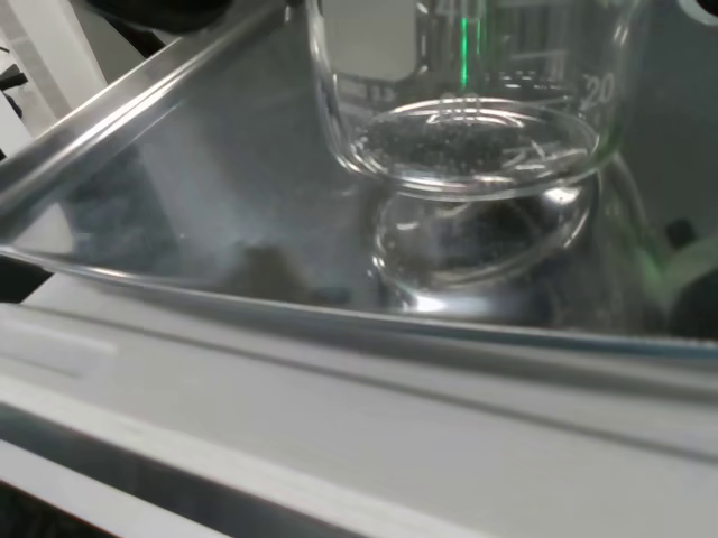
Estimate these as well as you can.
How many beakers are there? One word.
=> One
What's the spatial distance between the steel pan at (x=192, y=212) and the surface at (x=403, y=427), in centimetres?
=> 7.4
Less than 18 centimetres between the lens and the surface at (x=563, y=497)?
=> yes
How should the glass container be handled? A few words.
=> Grip gently and keep upright
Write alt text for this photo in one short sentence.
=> A clear glass beaker with white markings stands on a shiny metal surface.
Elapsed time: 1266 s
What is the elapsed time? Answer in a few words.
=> 1266 s
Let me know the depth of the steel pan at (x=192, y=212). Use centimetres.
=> 14.9
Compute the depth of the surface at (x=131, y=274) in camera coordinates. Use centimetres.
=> 13.7
